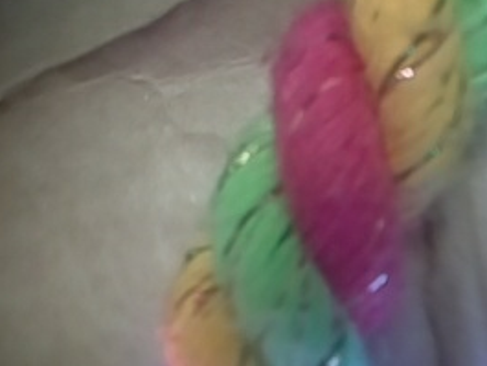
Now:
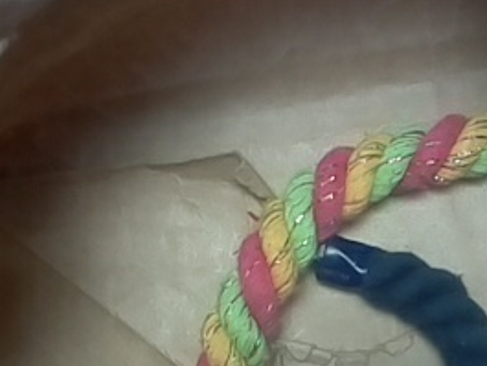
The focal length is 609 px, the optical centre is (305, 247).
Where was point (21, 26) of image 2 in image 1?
out of view
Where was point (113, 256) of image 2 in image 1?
[45, 334]
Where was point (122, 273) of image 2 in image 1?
out of view
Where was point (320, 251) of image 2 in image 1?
out of view
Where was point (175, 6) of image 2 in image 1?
out of view
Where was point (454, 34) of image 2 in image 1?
out of view
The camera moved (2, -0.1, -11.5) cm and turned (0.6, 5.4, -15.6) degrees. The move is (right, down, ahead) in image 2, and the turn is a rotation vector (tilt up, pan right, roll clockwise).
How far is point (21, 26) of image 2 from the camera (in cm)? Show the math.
Match in image 1: out of view, so can't triangulate
Estimated depth ~ 10.3 cm
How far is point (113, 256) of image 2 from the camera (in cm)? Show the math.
Match in image 1: (45, 334)
Lens distortion: small
Corrected for the turn = (45, 334) rotated by (-0.6, -5.4, 15.6) degrees = (-41, 260)
Parallax in x = -41 - 113 = -154 px
Pixels from centre = -41 - 305 = -346 px
Depth = (focal length * move right - pixels from centre * move ahead) / parallax = (609 * 2 - (-346) * (-11.5)) / (-154) = (1218 - 3979) / (-154) = -2761 / (-154) = 17.9 cm
